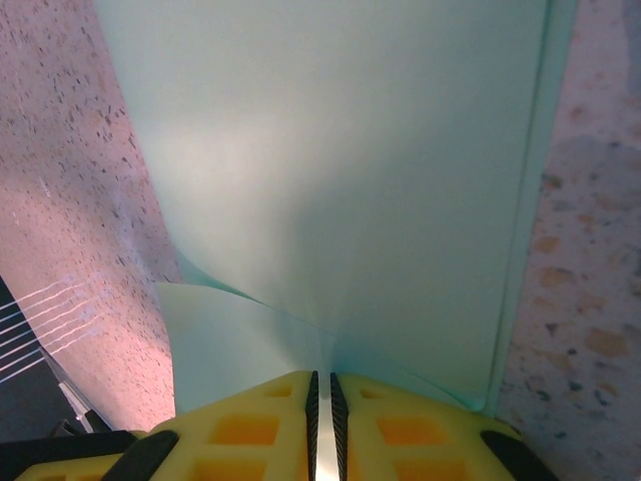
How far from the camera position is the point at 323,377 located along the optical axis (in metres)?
0.096

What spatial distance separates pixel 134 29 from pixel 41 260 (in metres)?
0.269

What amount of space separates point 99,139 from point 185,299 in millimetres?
58

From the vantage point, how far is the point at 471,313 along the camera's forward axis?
60 millimetres

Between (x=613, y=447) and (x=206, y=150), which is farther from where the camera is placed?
(x=206, y=150)

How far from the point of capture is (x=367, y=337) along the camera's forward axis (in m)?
0.079

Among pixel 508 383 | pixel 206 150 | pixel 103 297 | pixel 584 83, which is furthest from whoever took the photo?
pixel 103 297

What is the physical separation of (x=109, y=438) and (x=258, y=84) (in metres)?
0.112

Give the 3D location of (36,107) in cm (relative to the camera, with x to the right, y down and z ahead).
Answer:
(-11.1, -5.3, 15.0)

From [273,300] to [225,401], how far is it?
0.092ft

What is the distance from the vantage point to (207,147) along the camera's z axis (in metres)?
0.087

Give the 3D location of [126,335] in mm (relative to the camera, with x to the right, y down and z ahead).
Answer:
(-106, 49, 212)

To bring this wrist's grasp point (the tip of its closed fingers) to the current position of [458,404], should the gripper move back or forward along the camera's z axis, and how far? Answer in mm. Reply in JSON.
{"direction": "back", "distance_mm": 23}

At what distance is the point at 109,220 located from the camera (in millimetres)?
151

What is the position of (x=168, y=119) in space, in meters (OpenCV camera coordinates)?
(-0.036, -0.030, 0.092)

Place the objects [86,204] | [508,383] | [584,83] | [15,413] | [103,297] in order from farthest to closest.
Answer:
1. [15,413]
2. [103,297]
3. [86,204]
4. [508,383]
5. [584,83]

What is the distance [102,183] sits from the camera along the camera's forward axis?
13.9 centimetres

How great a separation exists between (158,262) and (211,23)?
0.088 m

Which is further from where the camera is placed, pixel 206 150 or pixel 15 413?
pixel 15 413

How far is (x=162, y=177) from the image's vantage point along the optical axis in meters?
0.106

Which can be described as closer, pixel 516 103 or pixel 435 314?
pixel 516 103

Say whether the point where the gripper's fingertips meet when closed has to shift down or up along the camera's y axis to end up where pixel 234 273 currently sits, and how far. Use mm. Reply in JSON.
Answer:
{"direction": "up", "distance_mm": 27}

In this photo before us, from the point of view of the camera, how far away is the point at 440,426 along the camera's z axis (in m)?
0.066

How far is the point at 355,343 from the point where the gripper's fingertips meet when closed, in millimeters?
19

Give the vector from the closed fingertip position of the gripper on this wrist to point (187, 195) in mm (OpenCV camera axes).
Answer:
(-36, -47, 8)

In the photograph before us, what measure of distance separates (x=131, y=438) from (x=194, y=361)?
0.036 metres

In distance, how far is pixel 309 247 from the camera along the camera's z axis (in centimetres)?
7.9
